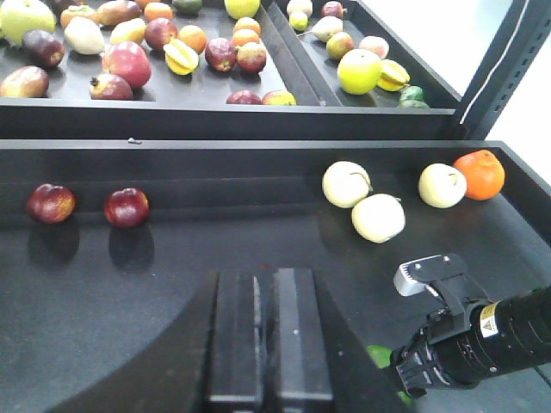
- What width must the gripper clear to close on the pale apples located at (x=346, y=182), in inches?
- Looks like 3.1 inches.
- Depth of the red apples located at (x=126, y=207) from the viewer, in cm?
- Roughly 60.7 centimeters.
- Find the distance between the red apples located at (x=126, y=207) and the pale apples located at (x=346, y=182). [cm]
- It comes to 35.2 centimeters.
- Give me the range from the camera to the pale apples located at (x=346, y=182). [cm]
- It's 71.1 centimeters away.
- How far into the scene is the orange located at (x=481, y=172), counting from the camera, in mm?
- Its depth is about 783 millimeters.
